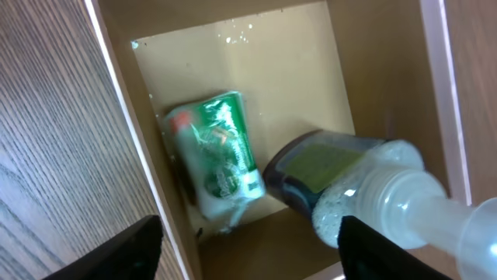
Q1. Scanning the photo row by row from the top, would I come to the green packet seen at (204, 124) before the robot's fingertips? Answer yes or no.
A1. Yes.

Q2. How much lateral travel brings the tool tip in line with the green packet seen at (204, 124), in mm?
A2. 32 millimetres to the left.

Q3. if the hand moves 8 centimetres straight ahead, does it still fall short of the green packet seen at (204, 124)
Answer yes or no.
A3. Yes.

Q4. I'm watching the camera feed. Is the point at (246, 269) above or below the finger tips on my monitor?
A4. Below.

